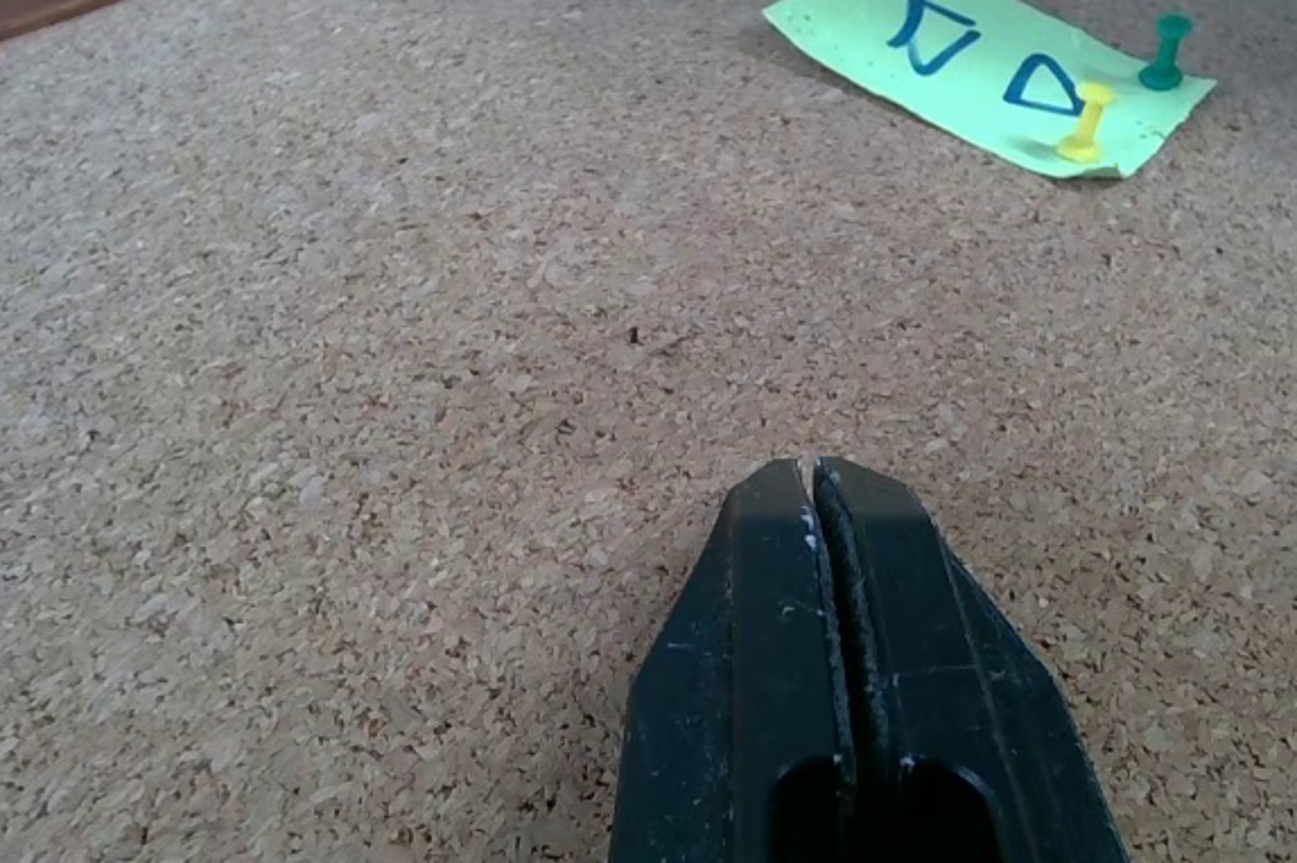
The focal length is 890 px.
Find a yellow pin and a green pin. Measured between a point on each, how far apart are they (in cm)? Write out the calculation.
Yellow pin: at (1087, 125), depth ≈ 16.5 cm
Green pin: at (1169, 50), depth ≈ 17.4 cm
Gap in the image plane ≈ 2.7 cm
Depth gap = 17.4 − 16.5 = 0.9 cm
Straight-line distance = √(gap in the image plane² + depth gap²) = √(2.7² + 0.9²) = 2.8 cm
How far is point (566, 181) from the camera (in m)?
0.149
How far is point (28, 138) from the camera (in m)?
0.153
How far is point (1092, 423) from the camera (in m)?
0.119
